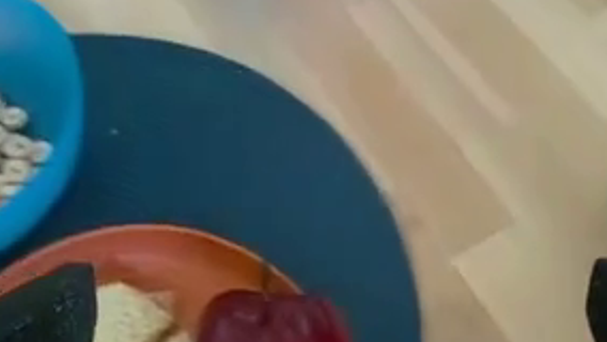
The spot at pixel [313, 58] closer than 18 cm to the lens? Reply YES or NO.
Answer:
NO
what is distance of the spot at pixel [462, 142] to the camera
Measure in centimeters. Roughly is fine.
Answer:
The spot at pixel [462, 142] is at a depth of 42 cm.
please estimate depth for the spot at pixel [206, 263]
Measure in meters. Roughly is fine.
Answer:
The camera sees the spot at pixel [206, 263] at a depth of 0.34 m.
